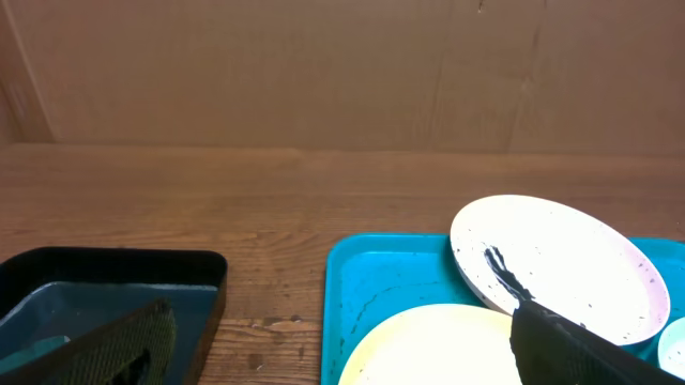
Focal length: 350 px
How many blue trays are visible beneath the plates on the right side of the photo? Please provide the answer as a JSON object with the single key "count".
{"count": 1}
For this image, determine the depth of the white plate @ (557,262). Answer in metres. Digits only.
0.350
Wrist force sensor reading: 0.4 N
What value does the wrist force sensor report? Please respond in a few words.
0.4 N
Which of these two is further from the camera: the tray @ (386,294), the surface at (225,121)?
surface at (225,121)
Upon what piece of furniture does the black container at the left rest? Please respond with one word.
Table
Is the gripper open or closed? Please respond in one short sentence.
The gripper is open.
